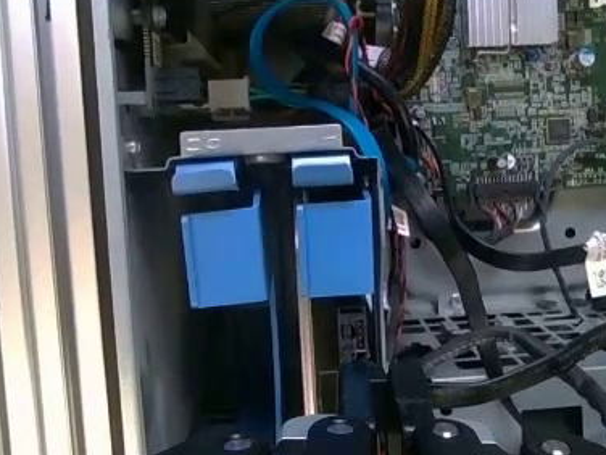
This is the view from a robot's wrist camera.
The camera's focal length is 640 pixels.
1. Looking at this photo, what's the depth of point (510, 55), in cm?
30.2
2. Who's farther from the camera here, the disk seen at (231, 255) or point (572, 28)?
point (572, 28)
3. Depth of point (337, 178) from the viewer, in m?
0.171
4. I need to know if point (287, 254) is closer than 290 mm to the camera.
Yes.
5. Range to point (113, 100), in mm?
160
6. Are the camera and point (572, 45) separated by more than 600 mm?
No.
